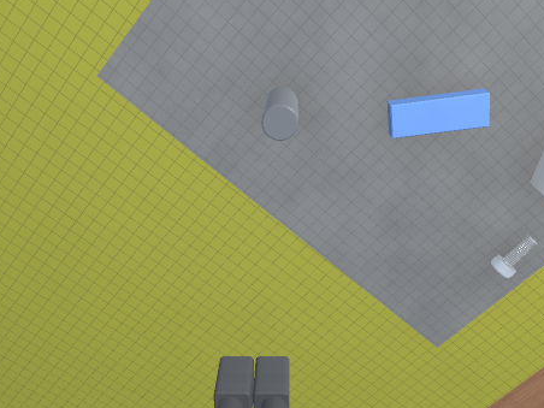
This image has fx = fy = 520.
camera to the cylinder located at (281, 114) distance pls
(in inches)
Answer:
approximately 15.2 inches
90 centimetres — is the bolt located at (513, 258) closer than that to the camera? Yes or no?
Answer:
yes
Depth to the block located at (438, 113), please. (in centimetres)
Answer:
approximately 42.6 centimetres
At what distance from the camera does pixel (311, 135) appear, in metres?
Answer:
approximately 0.456 metres
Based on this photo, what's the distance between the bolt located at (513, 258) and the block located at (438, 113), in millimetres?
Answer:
approximately 163 millimetres
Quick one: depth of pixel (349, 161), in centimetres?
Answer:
approximately 46.5 centimetres
